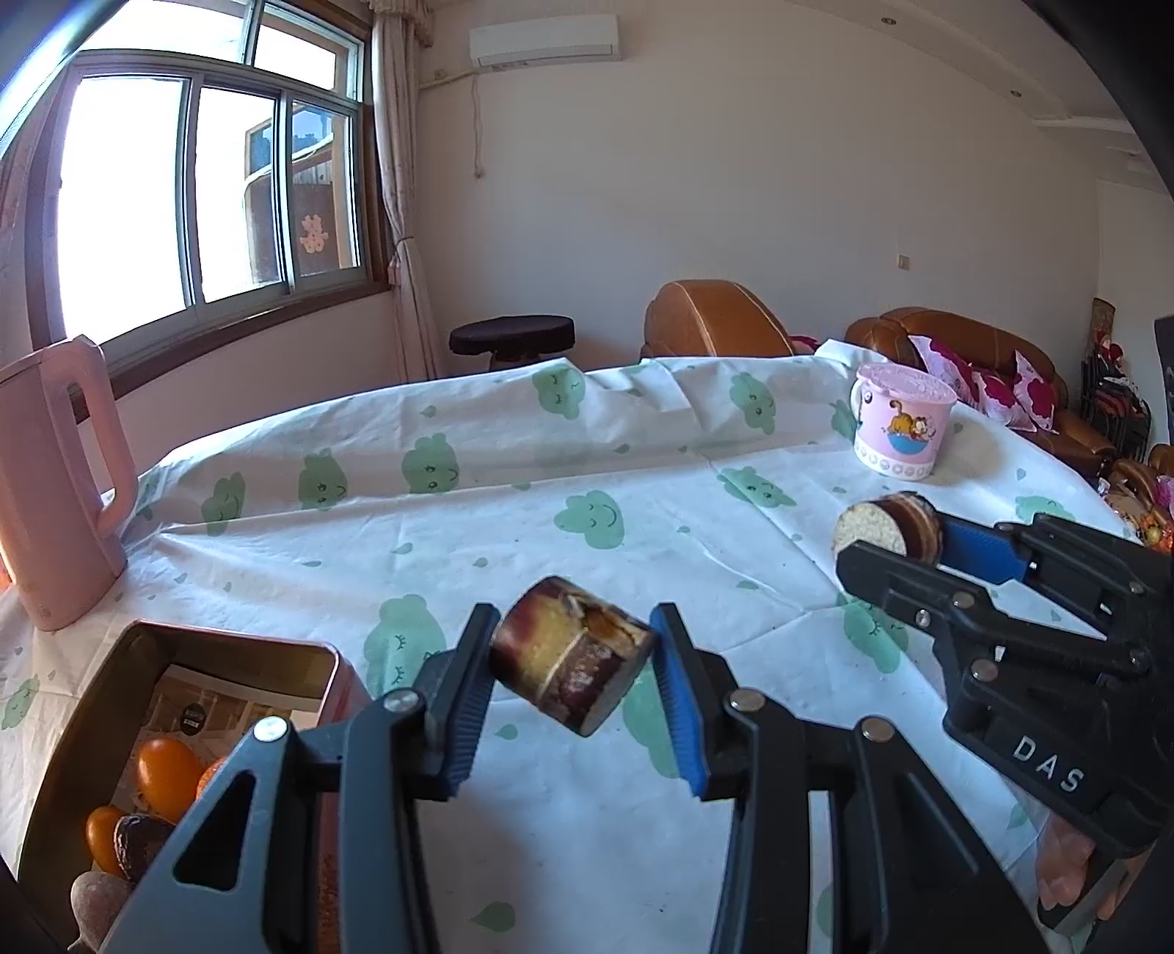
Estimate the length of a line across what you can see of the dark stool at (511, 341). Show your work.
Physical span ≈ 56.6 cm
Edge pixels: (452, 353), (575, 329)
Span in the image = √((575 − 452)² + (353 − 329)²) = 125 px
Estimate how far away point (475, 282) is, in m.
2.210
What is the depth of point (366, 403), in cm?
34.6
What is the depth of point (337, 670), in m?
0.132
